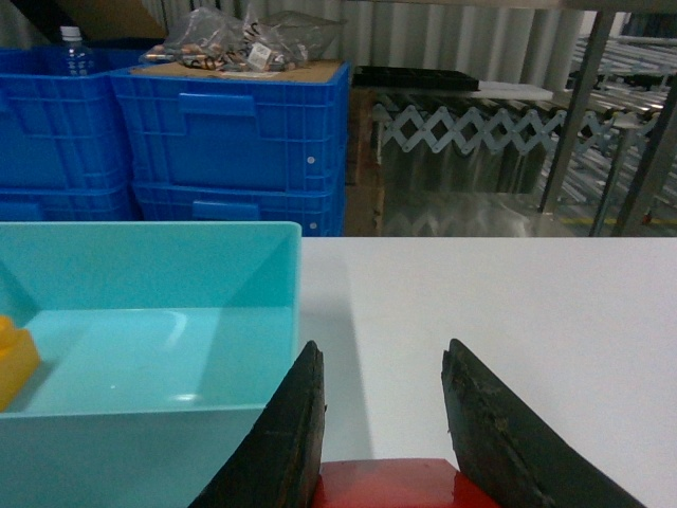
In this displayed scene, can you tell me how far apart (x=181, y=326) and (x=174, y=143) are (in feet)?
1.026

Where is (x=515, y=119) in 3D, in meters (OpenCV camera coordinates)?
(0.606, -0.518, 1.496)

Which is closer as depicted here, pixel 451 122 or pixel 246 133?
pixel 246 133

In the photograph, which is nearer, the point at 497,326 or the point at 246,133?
the point at 497,326

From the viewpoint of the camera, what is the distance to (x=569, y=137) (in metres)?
1.269

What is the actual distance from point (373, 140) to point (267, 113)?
0.929m

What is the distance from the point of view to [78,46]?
849 millimetres

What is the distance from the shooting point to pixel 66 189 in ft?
2.023

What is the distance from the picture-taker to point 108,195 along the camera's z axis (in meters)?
0.626

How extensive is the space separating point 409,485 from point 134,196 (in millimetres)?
703

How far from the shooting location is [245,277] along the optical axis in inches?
17.21

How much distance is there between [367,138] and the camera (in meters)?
1.173

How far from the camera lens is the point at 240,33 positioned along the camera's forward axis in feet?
2.609

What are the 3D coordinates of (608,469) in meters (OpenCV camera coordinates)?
(0.198, 0.153, 0.317)

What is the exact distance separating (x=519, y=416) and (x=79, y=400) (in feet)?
1.232

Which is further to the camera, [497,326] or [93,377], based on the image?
[497,326]

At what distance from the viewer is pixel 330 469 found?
8.1 centimetres
